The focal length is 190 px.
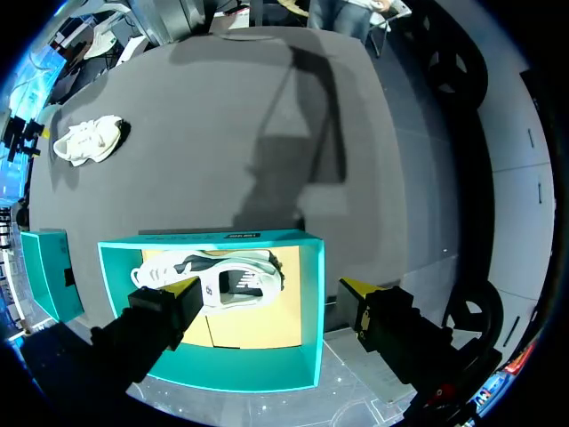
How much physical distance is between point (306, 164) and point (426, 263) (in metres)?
1.326

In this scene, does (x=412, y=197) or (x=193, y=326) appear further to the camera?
(x=412, y=197)

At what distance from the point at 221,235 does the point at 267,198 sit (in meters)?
0.115

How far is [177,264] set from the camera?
0.289 metres

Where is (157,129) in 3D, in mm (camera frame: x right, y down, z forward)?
(-286, -198, 355)

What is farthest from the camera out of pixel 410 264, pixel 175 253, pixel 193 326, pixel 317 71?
pixel 410 264

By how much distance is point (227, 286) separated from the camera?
13.46 inches

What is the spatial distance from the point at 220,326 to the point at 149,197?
1.093 feet

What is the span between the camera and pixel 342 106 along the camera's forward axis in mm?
383

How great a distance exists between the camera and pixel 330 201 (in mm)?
379

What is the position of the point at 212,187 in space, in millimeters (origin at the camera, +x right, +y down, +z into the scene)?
(-131, -50, 364)

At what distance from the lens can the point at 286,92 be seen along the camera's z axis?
37.4cm

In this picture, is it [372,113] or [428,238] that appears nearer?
[372,113]

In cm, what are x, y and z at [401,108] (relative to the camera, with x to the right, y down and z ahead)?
(101.1, -83.5, 110.9)

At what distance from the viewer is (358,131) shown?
38.5 centimetres

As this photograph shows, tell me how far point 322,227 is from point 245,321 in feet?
0.864

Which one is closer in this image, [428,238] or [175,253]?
[175,253]

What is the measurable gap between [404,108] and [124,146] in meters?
1.773

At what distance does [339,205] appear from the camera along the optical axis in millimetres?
380

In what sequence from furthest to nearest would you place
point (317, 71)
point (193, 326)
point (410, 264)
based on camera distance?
point (410, 264) > point (317, 71) > point (193, 326)

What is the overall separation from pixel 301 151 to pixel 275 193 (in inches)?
4.11

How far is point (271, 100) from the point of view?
37.2 cm

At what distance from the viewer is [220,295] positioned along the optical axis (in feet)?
1.021
